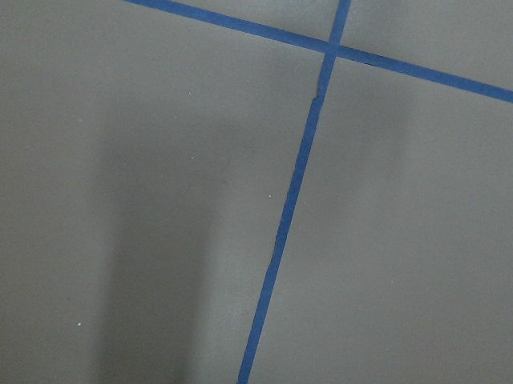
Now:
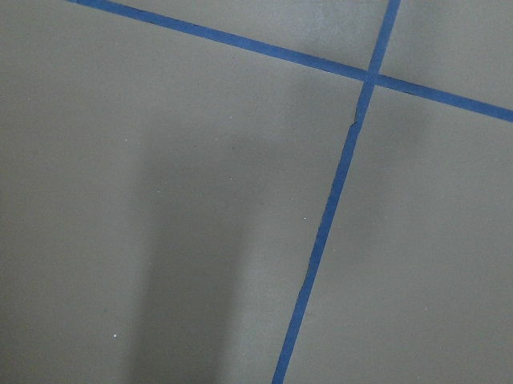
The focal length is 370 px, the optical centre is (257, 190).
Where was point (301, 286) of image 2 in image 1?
[268, 264]
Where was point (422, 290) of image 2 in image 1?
[388, 263]
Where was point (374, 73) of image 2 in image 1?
[335, 44]
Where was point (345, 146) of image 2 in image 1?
[308, 121]
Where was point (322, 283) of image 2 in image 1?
[289, 260]
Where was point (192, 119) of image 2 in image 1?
[149, 96]
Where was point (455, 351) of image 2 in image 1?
[421, 321]
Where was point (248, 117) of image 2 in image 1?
[207, 93]
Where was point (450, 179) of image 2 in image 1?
[412, 151]
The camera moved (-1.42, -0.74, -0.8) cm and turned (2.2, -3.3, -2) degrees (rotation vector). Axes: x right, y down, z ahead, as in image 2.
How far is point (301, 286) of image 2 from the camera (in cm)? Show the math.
Match in image 1: (268, 264)
Lens distortion: small
Without the rotation = (268, 264) rotated by (-2.2, 3.3, 2) degrees = (287, 280)
Disparity in x = 287 - 301 = -14 px
Pixels from centre = 287 - 257 = 30 px
Depth = (focal length · move right - pixels from centre · move ahead) / disparity = (370 · (-1.42) - 30 · (-0.8)) / (-14) = (-525.4 - (-24)) / (-14) = -501.4 / (-14) = 35.8 cm
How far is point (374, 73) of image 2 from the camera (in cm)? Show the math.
Match in image 1: (335, 44)
Lens distortion: small
Without the rotation = (335, 44) rotated by (-2.2, 3.3, 2) degrees = (361, 61)
Disparity in x = 361 - 374 = -13 px
Pixels from centre = 361 - 257 = 104 px
Depth = (focal length · move right - pixels from centre · move ahead) / disparity = (370 · (-1.42) - 104 · (-0.8)) / (-13) = (-525.4 - (-83.2)) / (-13) = -442.2 / (-13) = 34.0 cm
